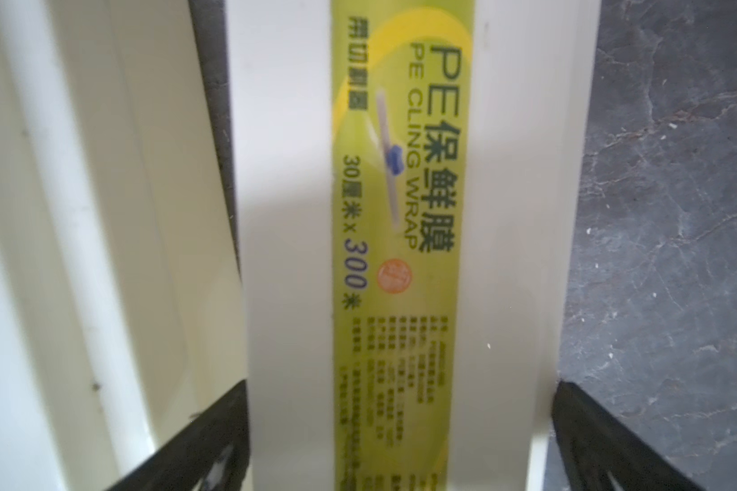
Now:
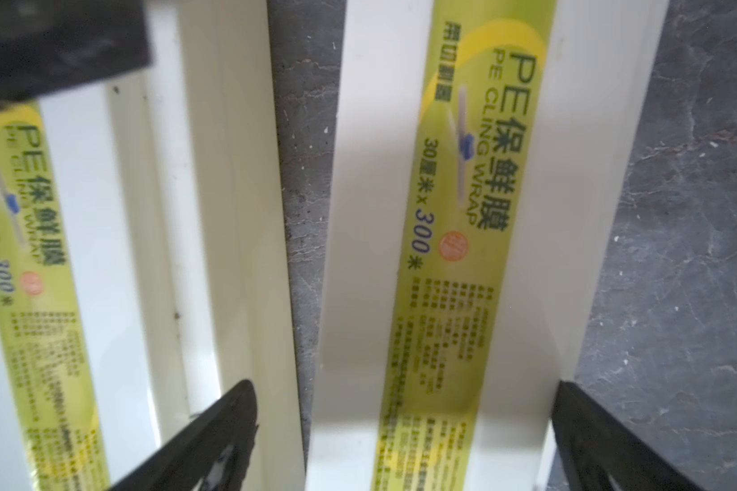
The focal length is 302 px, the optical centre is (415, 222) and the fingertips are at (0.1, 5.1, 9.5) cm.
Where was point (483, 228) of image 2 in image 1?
[426, 250]
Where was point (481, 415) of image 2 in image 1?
[452, 462]
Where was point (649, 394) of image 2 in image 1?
[637, 385]
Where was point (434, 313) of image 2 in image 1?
[382, 356]
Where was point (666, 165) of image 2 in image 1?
[629, 151]
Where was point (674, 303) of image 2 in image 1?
[651, 290]
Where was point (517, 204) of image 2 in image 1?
[461, 218]
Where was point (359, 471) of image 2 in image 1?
out of view
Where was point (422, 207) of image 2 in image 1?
[351, 235]
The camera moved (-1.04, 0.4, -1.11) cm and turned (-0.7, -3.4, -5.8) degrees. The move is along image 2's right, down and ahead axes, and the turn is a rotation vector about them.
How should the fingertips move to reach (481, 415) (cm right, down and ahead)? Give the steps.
Match in image 1: (452, 462)
Lens distortion: small
Corrected for the turn = (452, 462) rotated by (0.7, 3.4, 5.8) degrees = (446, 461)
Disparity in y = 461 - 415 = 46 px
Pixels from centre = 461 - 222 = 239 px
Depth = (focal length * move down - pixels from centre * move ahead) / disparity = (302 * 0.4 - 239 * (-1.11)) / 46 = (120.8 - (-265.29)) / 46 = 386.09 / 46 = 8.4 cm
Right of the camera ≈ 1.9 cm
Down from the camera ≈ 5.0 cm
Offset = (right, down, depth) - fingertips = (1.9, 5.0, 8.4) - (0.1, 5.1, 9.5) = (1.8, -0.1, -1.1) cm
Between the fingers? yes
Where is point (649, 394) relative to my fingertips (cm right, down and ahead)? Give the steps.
Match in image 1: (637, 385)
Lens distortion: small
Corrected for the turn = (637, 385) rotated by (0.7, 3.4, 5.8) degrees = (646, 411)
Disparity in y = 411 - 394 = 17 px
Pixels from centre = 411 - 222 = 189 px
Depth = (focal length * move down - pixels from centre * move ahead) / disparity = (302 * 0.4 - 189 * (-1.11)) / 17 = (120.8 - (-209.79)) / 17 = 330.59 / 17 = 19.4 cm
Right of the camera ≈ 15.1 cm
Down from the camera ≈ 10.3 cm
Offset = (right, down, depth) - fingertips = (15.1, 10.3, 19.4) - (0.1, 5.1, 9.5) = (15.0, 5.2, 9.9) cm
Between the fingers? no
